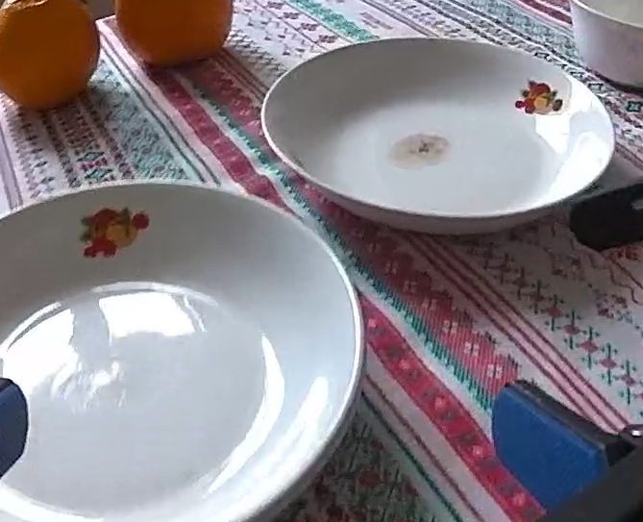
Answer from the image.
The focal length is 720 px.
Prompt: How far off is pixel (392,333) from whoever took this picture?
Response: 11 in

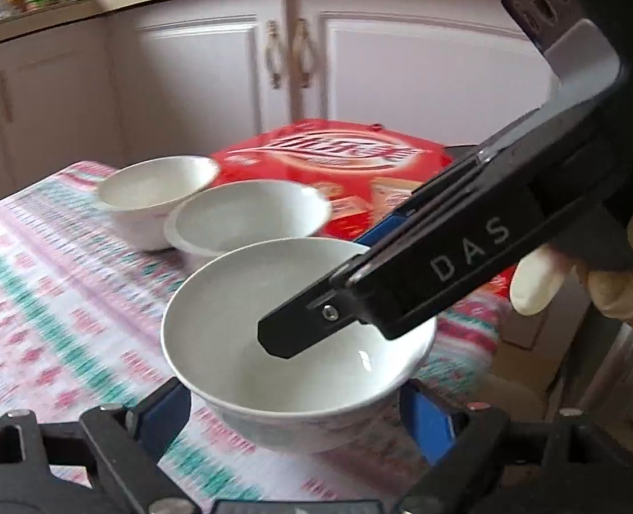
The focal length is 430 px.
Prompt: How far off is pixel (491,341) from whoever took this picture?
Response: 10 in

